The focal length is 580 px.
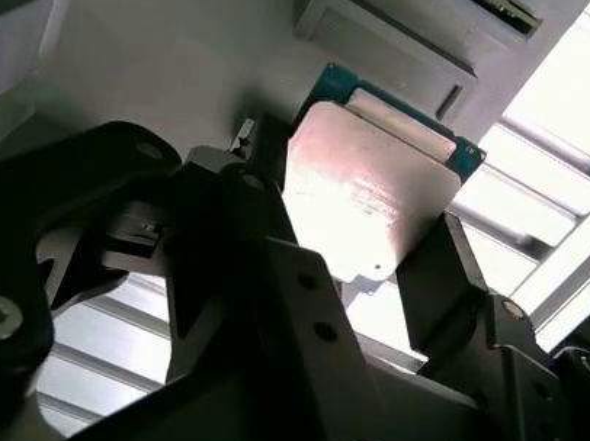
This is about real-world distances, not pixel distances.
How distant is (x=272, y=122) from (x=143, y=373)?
0.183 m

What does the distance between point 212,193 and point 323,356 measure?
0.159 feet

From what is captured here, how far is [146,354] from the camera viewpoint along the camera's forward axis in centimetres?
27.7

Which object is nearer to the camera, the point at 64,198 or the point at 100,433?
the point at 100,433

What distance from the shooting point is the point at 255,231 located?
0.326 ft

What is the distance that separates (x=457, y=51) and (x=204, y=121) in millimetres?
88

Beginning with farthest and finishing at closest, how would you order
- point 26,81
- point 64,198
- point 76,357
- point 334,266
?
point 76,357
point 26,81
point 334,266
point 64,198

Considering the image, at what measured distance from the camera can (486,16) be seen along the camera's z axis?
0.513 feet

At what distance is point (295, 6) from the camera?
181mm

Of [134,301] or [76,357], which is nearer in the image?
[134,301]

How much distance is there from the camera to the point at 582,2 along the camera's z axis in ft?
0.564

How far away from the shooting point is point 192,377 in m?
0.076

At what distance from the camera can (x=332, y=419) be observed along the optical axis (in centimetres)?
6.6

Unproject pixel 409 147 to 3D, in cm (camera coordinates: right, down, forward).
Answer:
(2.8, -1.8, 14.0)

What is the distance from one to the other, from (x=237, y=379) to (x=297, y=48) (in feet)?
0.441

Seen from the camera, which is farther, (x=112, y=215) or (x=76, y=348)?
(x=76, y=348)

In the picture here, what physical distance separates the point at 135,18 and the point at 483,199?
0.458 ft

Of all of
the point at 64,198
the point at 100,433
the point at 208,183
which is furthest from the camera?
the point at 208,183

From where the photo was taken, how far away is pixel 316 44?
17.6 centimetres

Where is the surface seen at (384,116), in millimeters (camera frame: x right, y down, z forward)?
(22, -25, 140)

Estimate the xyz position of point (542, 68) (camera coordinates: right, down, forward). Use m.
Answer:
(0.083, -0.051, 0.189)

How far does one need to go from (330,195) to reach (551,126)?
101 millimetres

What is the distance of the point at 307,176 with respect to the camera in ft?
0.477
